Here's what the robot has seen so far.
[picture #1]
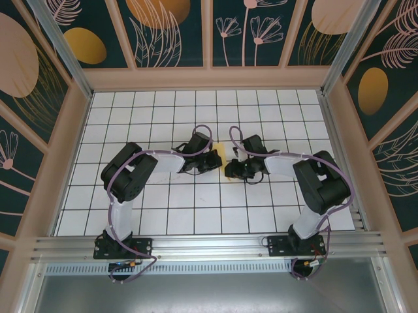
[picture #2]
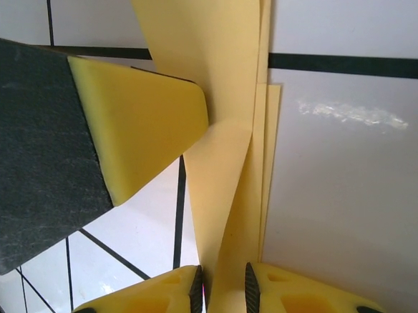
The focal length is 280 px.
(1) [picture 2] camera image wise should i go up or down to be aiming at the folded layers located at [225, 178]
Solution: Up, as the camera sees it.
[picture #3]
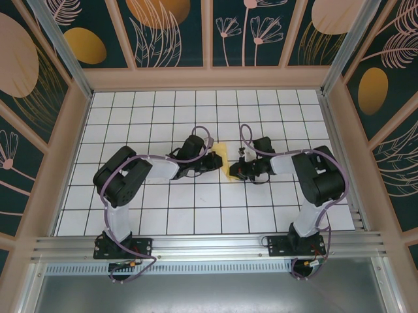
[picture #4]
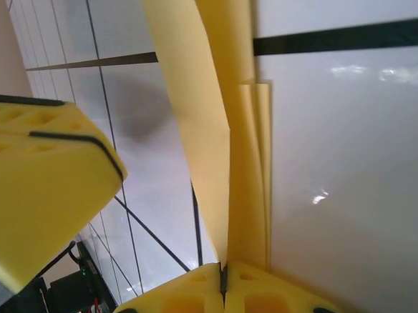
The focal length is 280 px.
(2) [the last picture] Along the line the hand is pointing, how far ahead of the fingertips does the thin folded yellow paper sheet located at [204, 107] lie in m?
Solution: Approximately 0.021 m.
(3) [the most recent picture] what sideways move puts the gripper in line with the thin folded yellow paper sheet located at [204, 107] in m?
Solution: Should be 0.006 m left.
